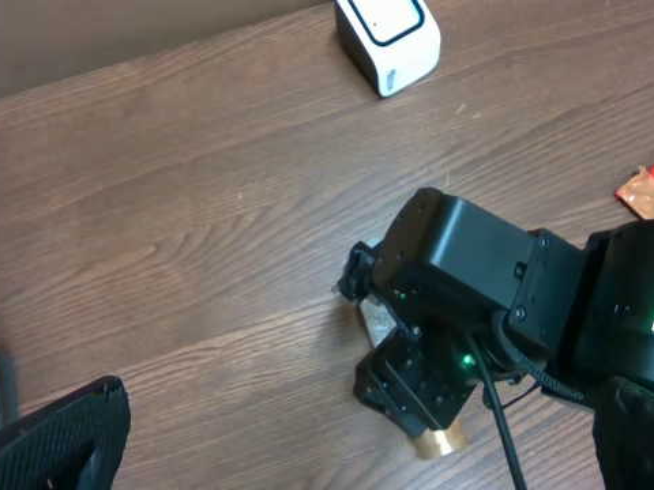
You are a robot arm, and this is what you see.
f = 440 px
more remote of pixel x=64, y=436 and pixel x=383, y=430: pixel x=383, y=430
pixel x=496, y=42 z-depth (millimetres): 561
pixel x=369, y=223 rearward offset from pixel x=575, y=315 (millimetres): 303
